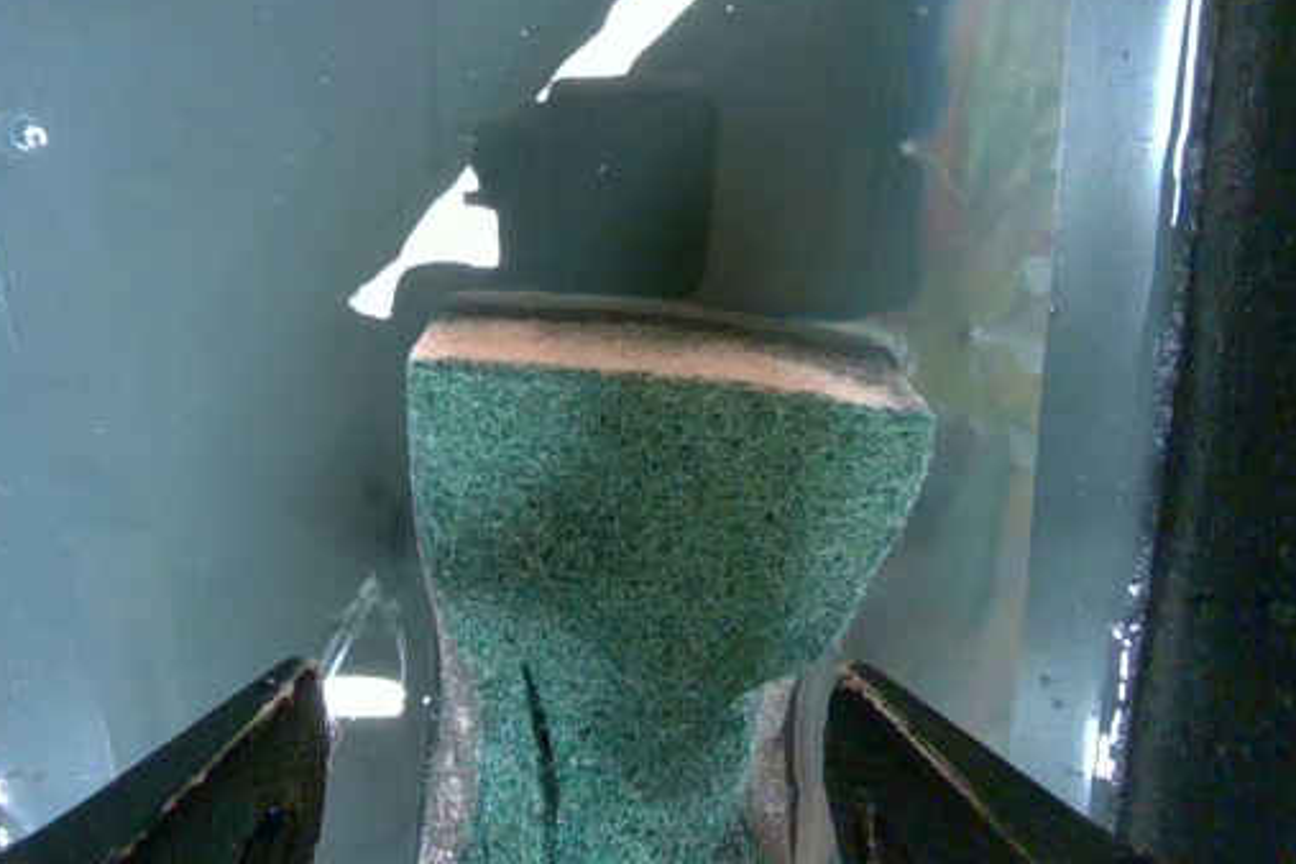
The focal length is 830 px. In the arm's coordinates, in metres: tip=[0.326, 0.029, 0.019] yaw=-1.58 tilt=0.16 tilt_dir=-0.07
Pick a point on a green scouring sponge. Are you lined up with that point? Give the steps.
Green scouring sponge: at (655, 558)
Going straight down, the gripper lands at: (571, 705)
Error right in the image: about 0.009 m
Error up in the image: about 0.021 m
Image right, in the arm's axes = (cos(yaw), sin(yaw)) = (cos(-1.58), sin(-1.58)) = (-0.009, -1.000)
Image up, in the arm's axes = (-sin(yaw), cos(yaw)) = (1.000, -0.009)
Move = error right * image right + error up * image up = 0.009 * (-0.009, -1.000) + 0.021 * (1.000, -0.009) = (0.021, -0.009) m
Goal = tip + move = (0.326, 0.029) + (0.021, -0.009) = (0.347, 0.020) m
Distance to move = sqrt(0.021^2 + (-0.009)^2) = 0.023 m
Lined up (within 0.02 m)? 0.023 >= 0.02, so no
